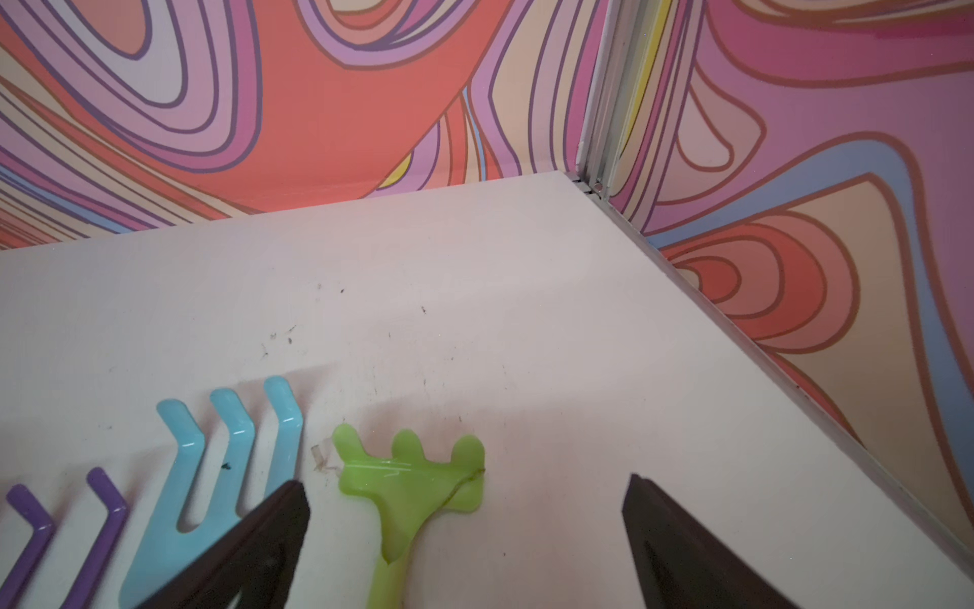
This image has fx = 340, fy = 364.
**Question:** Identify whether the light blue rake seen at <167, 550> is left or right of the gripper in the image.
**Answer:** Easy: left.

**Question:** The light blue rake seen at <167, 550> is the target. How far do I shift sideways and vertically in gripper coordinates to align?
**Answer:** Go 5.3 inches to the left and 2.7 inches down.

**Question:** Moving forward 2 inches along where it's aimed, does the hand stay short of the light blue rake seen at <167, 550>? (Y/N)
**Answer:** N

